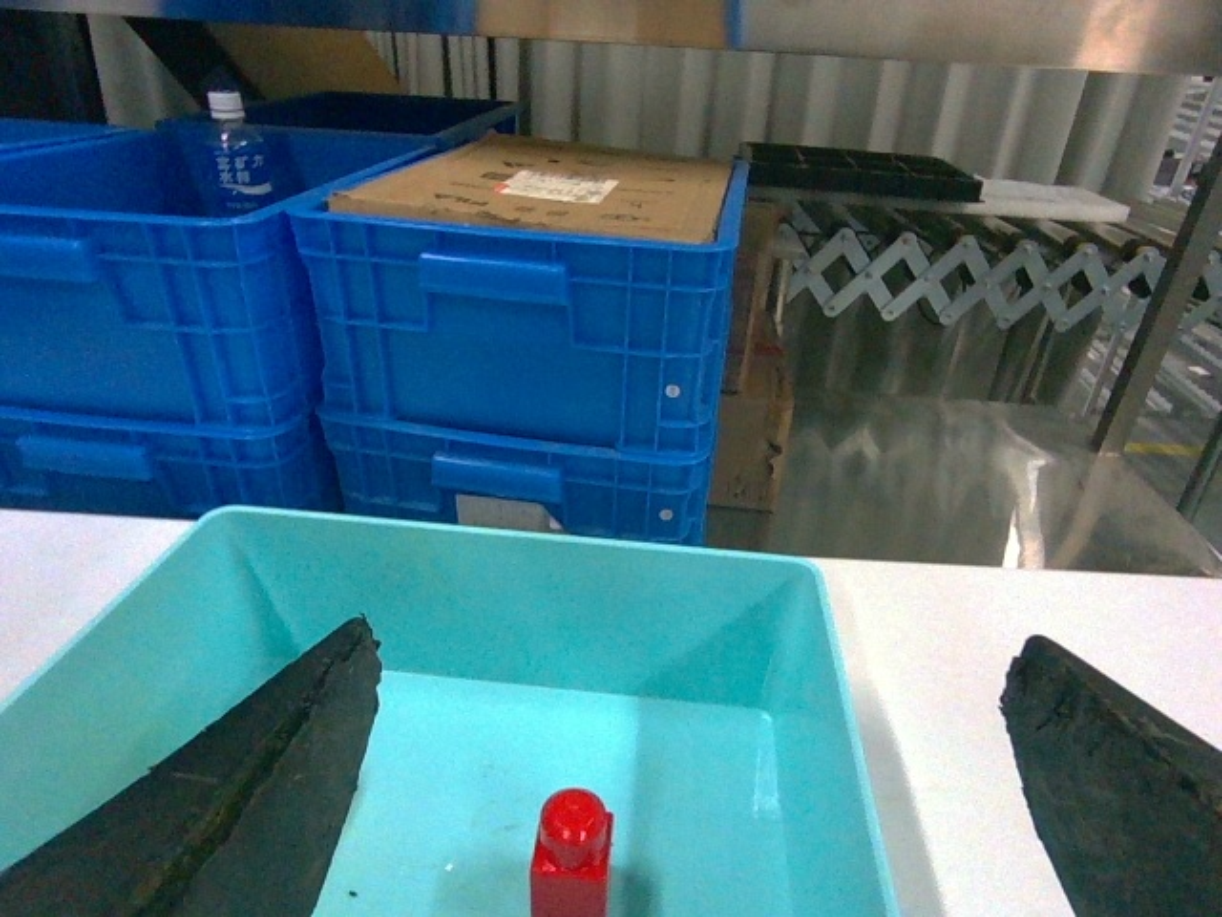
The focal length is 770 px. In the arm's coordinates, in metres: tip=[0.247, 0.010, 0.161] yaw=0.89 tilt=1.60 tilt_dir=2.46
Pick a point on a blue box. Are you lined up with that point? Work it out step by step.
Blue box: pixel (802, 633)
Going straight down, the gripper lands: below the picture
Offset right in the picture ~ 0.083 m
Offset up in the picture ~ 0.217 m
Picture right, in the arm's axes = (cos(yaw), sin(yaw)) = (cos(0.89), sin(0.89)) = (0.629, 0.777)
Picture up, in the arm's axes = (-sin(yaw), cos(yaw)) = (-0.777, 0.629)
Move = offset right * picture right + offset up * picture up = 0.083 * (0.629, 0.777) + 0.217 * (-0.777, 0.629) = (-0.116, 0.201) m
Goal = tip + move = (0.247, 0.010) + (-0.116, 0.201) = (0.131, 0.211) m
Length of the move = sqrt((-0.116)**2 + 0.201**2) = 0.232 m
Lined up (within 0.02 m)? 0.232 >= 0.02, so no
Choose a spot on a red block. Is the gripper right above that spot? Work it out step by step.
Red block: pixel (569, 856)
Going straight down, the gripper lands: below the picture
Offset right in the picture ~ -0.025 m
Offset up in the picture ~ 0.112 m
Picture right, in the arm's axes = (cos(yaw), sin(yaw)) = (cos(0.89), sin(0.89)) = (0.629, 0.777)
Picture up, in the arm's axes = (-sin(yaw), cos(yaw)) = (-0.777, 0.629)
Move = offset right * picture right + offset up * picture up = -0.025 * (0.629, 0.777) + 0.112 * (-0.777, 0.629) = (-0.103, 0.051) m
Goal = tip + move = (0.247, 0.010) + (-0.103, 0.051) = (0.144, 0.061) m
Length of the move = sqrt((-0.103)**2 + 0.051**2) = 0.115 m
Lined up (within 0.02 m)? 0.115 >= 0.02, so no
